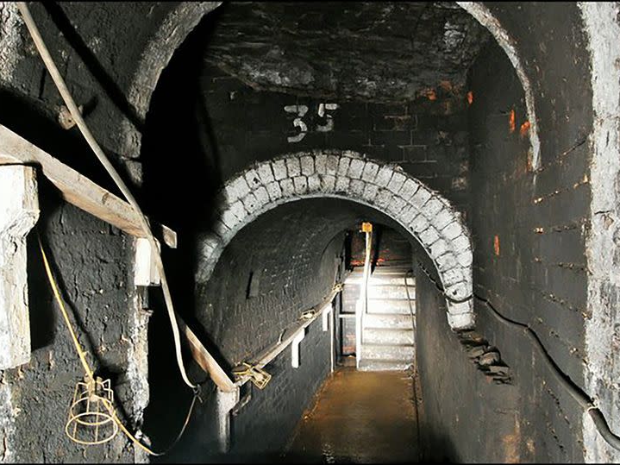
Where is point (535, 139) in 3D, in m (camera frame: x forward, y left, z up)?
(2.64, -1.08, 0.44)

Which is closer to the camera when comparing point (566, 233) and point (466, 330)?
point (566, 233)

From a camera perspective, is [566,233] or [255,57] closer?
[566,233]

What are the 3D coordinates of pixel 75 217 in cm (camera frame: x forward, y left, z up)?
(213, 90, 6)

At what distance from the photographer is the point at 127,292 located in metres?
2.49

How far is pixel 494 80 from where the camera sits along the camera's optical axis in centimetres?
348

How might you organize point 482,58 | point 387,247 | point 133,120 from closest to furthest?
point 133,120 < point 482,58 < point 387,247

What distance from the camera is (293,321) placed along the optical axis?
24.5 ft

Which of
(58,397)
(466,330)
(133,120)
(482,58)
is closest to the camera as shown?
(58,397)

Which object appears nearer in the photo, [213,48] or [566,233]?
[566,233]

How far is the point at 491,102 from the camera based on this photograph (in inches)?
141

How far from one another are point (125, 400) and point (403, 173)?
292 cm

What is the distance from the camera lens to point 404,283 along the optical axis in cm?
1270

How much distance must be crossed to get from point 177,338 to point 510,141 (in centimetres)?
217

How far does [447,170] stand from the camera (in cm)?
459

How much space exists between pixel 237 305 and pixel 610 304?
3885 millimetres

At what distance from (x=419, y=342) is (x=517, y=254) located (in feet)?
21.1

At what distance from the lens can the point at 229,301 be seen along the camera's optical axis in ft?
16.4

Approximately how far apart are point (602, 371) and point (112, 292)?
6.21ft

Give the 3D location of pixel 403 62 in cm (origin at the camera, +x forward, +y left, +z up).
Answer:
(401, -67, 123)

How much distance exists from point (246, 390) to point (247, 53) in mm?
3151

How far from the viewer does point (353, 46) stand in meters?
3.73

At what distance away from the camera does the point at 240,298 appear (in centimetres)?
526
